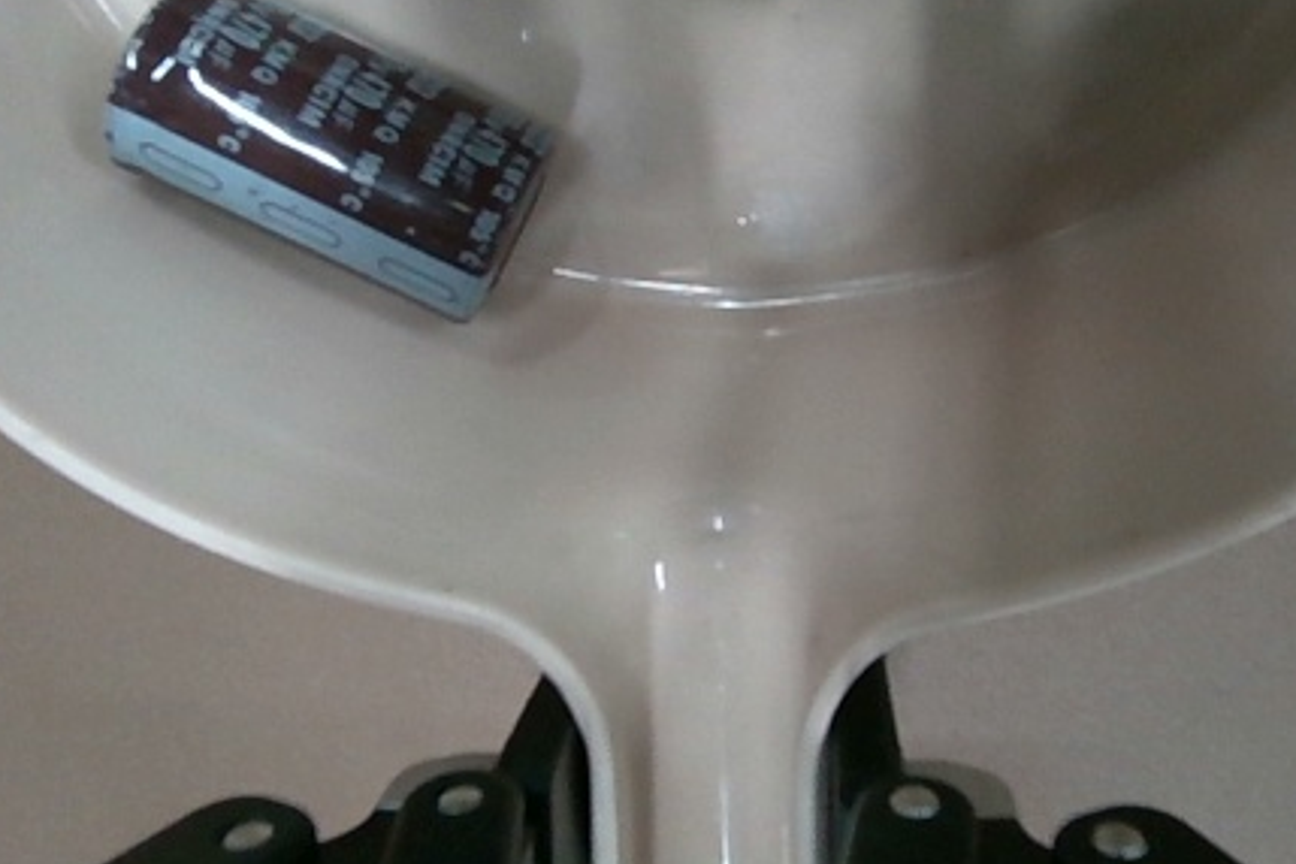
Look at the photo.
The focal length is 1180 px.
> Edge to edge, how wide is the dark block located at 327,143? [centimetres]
3.1
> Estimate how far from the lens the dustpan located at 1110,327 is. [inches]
6.5
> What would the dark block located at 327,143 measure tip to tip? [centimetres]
5.7
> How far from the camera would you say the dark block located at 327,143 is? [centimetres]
16.4
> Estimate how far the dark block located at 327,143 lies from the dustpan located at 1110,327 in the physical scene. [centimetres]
11.3
